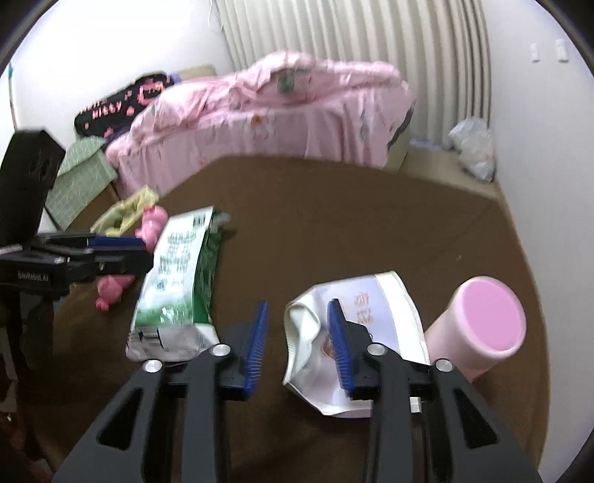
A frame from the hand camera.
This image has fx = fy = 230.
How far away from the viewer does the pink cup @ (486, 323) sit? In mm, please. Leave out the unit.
78
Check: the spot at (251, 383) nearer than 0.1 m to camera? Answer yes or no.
yes
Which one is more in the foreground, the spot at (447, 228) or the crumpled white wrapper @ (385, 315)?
crumpled white wrapper @ (385, 315)
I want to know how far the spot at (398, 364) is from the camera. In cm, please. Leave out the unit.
6.5
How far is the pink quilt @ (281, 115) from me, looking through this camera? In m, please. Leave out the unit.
0.429
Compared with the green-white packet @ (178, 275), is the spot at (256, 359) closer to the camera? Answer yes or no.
yes
